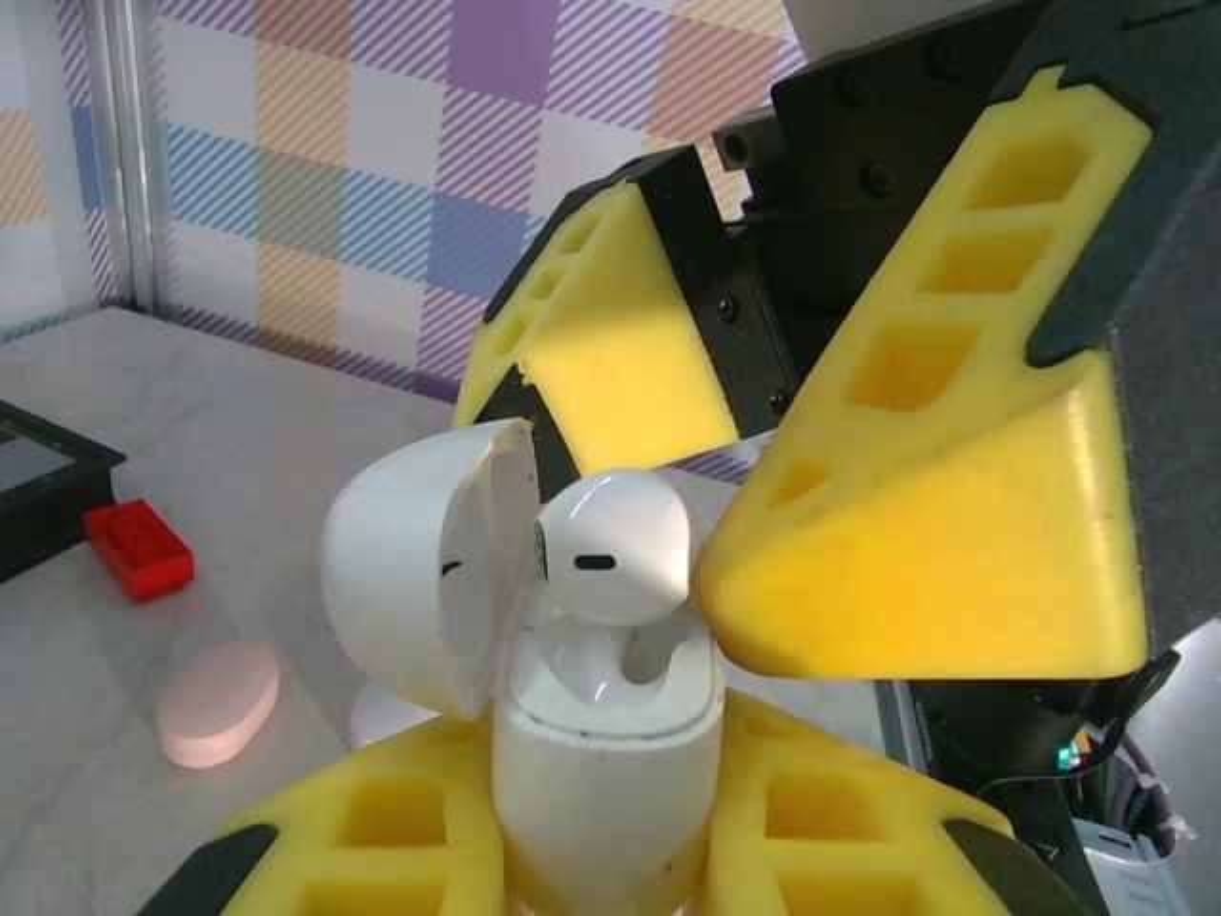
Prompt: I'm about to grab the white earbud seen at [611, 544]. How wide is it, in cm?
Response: Looks like 1.4 cm.

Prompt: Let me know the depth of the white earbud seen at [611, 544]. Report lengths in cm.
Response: 6.8 cm from the camera.

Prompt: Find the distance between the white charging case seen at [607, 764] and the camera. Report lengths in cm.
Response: Approximately 5.6 cm.

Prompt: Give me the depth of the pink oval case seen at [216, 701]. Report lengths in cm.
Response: 32.9 cm from the camera.

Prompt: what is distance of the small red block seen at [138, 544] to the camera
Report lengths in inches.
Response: About 16.0 in from the camera.

